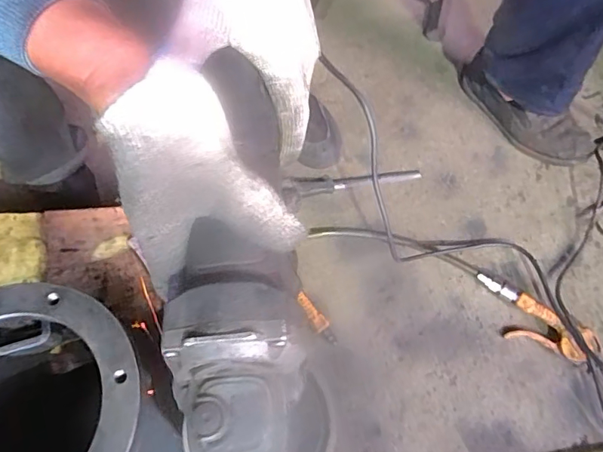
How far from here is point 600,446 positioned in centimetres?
62.3

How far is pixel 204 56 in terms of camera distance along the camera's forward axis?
1.001ft

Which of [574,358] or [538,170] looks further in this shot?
[538,170]

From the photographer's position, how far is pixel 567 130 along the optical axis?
0.80 m

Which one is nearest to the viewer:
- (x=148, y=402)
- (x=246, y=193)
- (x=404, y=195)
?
(x=246, y=193)

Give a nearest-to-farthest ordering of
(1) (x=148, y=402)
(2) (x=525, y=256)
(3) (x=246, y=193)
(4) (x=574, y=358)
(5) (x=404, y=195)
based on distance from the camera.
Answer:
(3) (x=246, y=193) < (1) (x=148, y=402) < (4) (x=574, y=358) < (2) (x=525, y=256) < (5) (x=404, y=195)

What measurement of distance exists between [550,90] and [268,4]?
58.0cm

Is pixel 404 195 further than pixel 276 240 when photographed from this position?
Yes

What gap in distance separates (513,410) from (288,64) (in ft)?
1.91

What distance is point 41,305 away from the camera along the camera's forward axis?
32.4 centimetres

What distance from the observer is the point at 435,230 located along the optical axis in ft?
2.57

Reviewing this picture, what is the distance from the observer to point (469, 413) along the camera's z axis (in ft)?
2.16

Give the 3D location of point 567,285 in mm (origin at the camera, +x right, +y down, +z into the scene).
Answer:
(401, 90, 718)

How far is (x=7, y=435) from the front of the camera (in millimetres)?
452

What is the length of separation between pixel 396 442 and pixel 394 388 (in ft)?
0.23

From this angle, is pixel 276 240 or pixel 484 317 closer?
pixel 276 240

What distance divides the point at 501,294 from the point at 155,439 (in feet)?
1.87

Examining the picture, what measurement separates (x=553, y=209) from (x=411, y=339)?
0.33 meters

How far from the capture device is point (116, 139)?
0.843 ft

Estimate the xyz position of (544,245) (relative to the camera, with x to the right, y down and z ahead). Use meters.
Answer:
(0.385, 0.031, 0.755)

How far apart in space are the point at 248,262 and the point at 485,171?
67.7cm

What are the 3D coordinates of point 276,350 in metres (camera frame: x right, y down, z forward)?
(-0.012, 0.059, 0.231)

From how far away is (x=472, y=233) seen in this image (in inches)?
30.51
